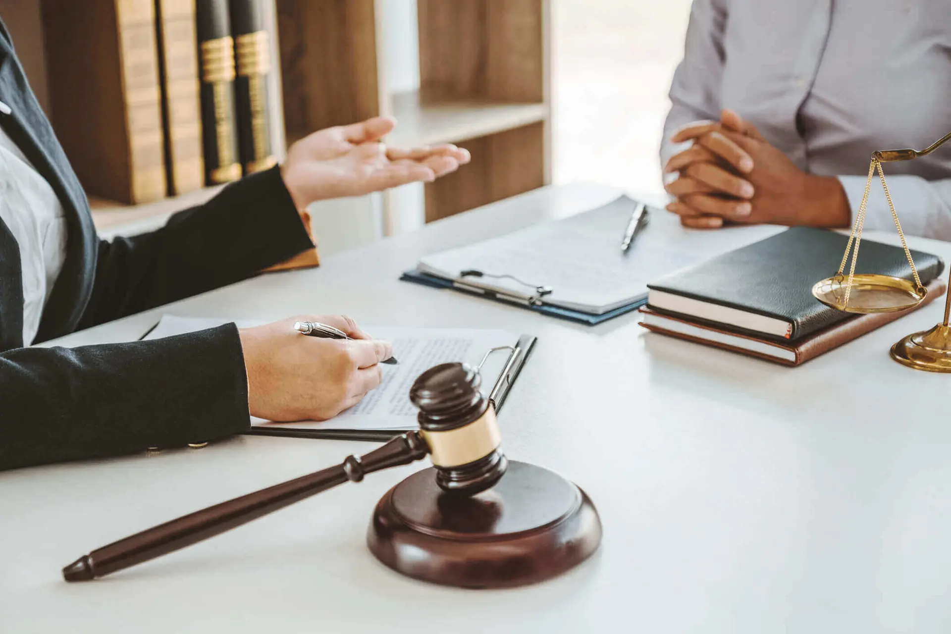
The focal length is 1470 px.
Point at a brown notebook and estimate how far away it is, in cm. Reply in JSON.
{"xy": [771, 345], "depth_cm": 97.9}
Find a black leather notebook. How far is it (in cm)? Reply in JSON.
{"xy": [779, 281], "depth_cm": 103.7}
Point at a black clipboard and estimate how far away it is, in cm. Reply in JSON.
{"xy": [390, 434], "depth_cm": 88.7}
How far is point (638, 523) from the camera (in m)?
0.80
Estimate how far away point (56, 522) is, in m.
0.81
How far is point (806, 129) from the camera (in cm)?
154.6
